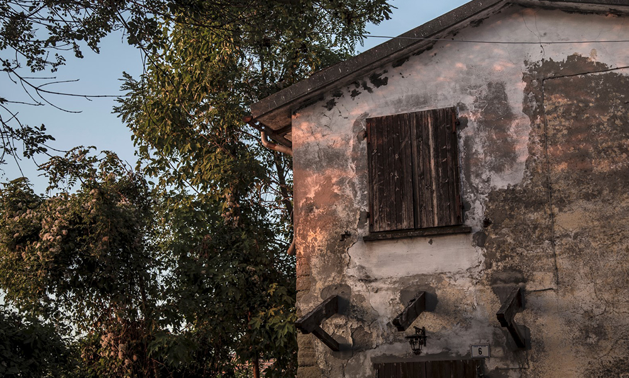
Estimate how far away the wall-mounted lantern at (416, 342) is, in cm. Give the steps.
Edges: (416, 326), (416, 355)
Actual size ≈ 33.0 cm
Size in pixels = 355 − 326 = 29 px
Focal length ≈ 720 px
Depth = focal length × actual size / size in pixels = 720 × 33.0 / 29 = 819.3 cm
